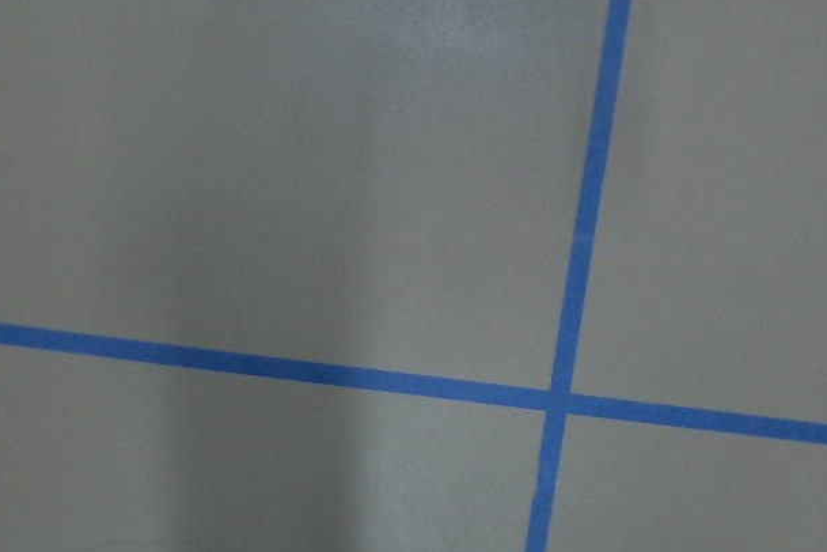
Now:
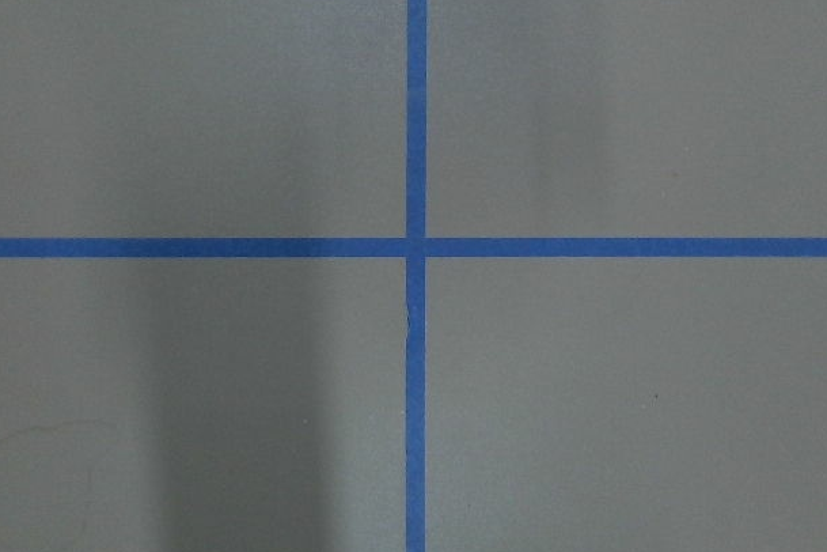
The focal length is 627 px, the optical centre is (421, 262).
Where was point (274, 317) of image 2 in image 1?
[396, 456]
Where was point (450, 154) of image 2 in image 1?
[608, 307]
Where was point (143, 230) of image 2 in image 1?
[268, 346]
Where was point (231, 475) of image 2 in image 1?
out of view
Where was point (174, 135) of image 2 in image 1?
[316, 249]
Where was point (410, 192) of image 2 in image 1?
[560, 343]
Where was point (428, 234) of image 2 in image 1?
[573, 390]
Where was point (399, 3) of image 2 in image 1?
[578, 139]
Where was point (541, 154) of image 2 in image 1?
[706, 320]
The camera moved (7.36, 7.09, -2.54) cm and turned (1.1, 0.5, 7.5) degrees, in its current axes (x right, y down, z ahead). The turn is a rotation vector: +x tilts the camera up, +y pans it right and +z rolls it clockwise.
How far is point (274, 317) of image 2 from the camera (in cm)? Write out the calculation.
Same point in image 1: (396, 456)
Lens distortion: small
Corrected for the turn = (396, 456) rotated by (-1.1, -0.5, -7.5) degrees = (417, 471)
Disparity in y = 471 - 317 = 154 px
Pixels from centre = 471 - 262 = 209 px
Depth = (focal length * move down - pixels from centre * move ahead) / disparity = (627 * 7.09 - 209 * (-2.54)) / 154 = (4445.43 - (-530.86)) / 154 = 4976.29 / 154 = 32.3 cm
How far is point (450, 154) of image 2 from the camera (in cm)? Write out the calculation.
Same point in image 1: (608, 307)
Lens distortion: small
Corrected for the turn = (608, 307) rotated by (-1.1, -0.5, -7.5) degrees = (607, 295)
Disparity in x = 607 - 450 = 157 px
Pixels from centre = 607 - 421 = 186 px
Depth = (focal length * move right - pixels from centre * move ahead) / disparity = (627 * 7.36 - 186 * (-2.54)) / 157 = (4614.72 - (-472.44)) / 157 = 5087.16 / 157 = 32.4 cm
